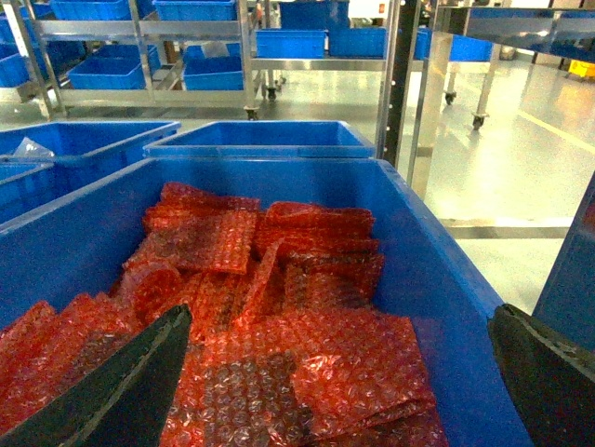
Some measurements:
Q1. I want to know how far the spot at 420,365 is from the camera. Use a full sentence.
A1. As far as I can tell, the spot at 420,365 is 25.6 centimeters from the camera.

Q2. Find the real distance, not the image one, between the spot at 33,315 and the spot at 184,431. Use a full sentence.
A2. Between the spot at 33,315 and the spot at 184,431, the distance is 17.0 centimeters.

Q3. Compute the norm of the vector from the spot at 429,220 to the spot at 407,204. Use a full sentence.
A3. Measured in 3D, the distance from the spot at 429,220 to the spot at 407,204 is 4.1 centimeters.

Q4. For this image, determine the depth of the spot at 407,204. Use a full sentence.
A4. The range from the camera to the spot at 407,204 is 35.2 centimeters.

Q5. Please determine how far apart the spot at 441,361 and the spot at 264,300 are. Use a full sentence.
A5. The distance of the spot at 441,361 from the spot at 264,300 is about 16.1 centimeters.

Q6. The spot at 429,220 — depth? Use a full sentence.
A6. Seen from the camera, the spot at 429,220 lies at a depth of 31.4 centimeters.

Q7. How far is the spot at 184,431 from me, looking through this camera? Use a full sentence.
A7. From where the picture was taken, the spot at 184,431 is about 21.5 centimeters away.

